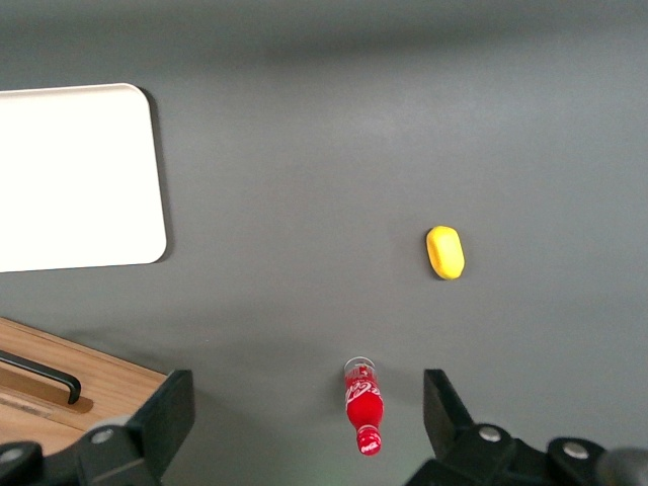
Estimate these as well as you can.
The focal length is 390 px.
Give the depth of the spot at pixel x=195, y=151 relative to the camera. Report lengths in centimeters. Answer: By my estimate, the spot at pixel x=195, y=151 is 58.9 cm from the camera.
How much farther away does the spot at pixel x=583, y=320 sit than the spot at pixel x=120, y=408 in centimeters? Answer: Compared with the spot at pixel x=120, y=408, the spot at pixel x=583, y=320 is farther from the lens by 9.4 cm.
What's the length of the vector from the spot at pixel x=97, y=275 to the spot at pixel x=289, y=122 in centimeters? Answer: The spot at pixel x=97, y=275 and the spot at pixel x=289, y=122 sit about 38.8 cm from each other.
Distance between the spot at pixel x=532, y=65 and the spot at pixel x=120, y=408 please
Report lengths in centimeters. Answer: The spot at pixel x=532, y=65 and the spot at pixel x=120, y=408 sit about 77.3 cm from each other.
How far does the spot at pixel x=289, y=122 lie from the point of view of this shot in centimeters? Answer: The depth at the spot at pixel x=289, y=122 is 58.4 cm.
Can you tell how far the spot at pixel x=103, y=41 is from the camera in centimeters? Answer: The picture puts the spot at pixel x=103, y=41 at a depth of 56.5 cm.
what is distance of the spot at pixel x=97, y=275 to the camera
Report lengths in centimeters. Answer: Looking through the camera, the spot at pixel x=97, y=275 is about 61.6 cm away.
